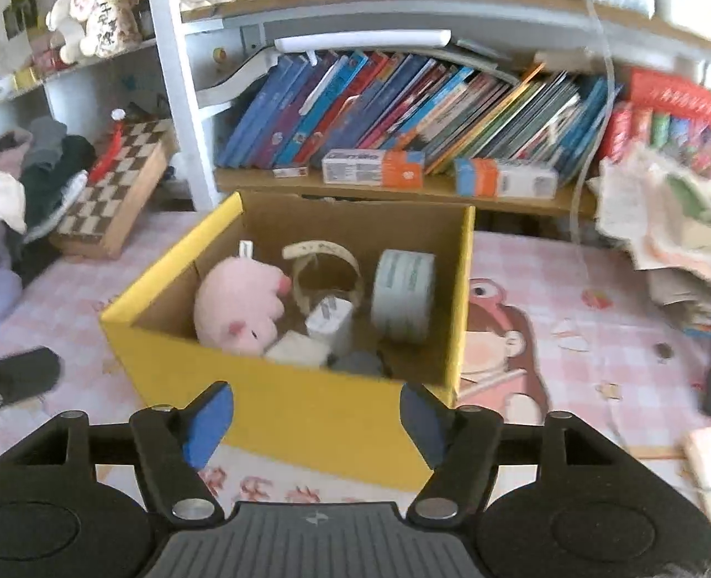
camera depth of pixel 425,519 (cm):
5
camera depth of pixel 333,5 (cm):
51
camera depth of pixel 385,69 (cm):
54
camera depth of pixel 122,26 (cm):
50
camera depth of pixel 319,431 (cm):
24
